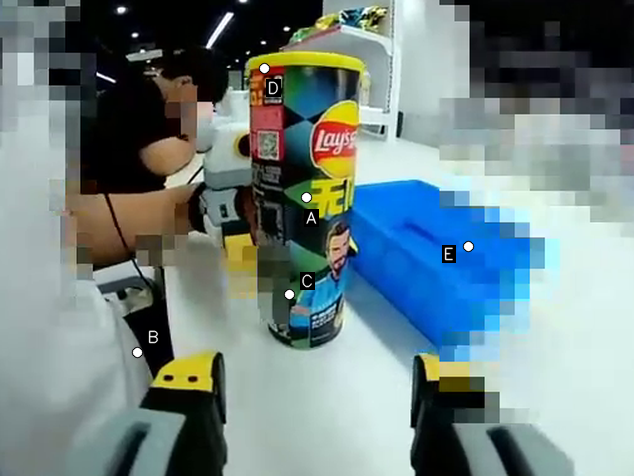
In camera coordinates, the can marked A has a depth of 14 centimeters.
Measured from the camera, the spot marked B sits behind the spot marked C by 5 centimeters.
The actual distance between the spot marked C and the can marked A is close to 7 centimeters.
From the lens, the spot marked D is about 11 centimeters away.
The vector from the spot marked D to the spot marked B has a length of 30 centimeters.
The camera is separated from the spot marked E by 31 centimeters.
